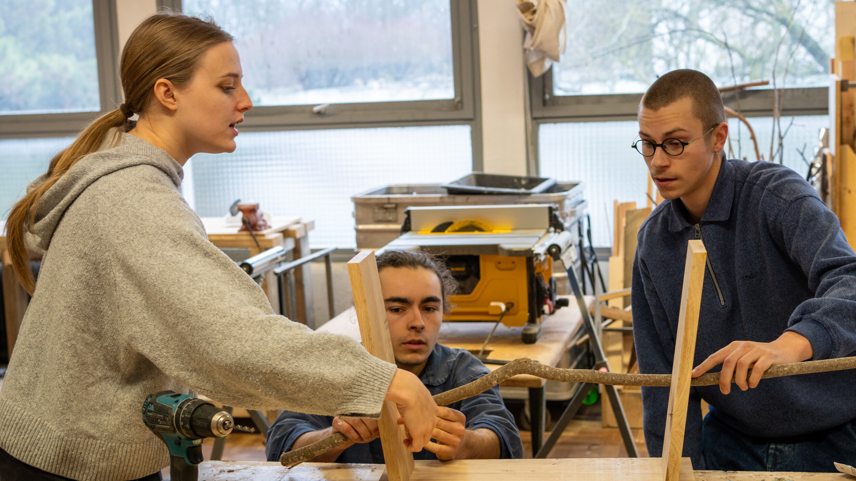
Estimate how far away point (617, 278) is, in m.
3.350
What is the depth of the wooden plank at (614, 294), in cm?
295.7
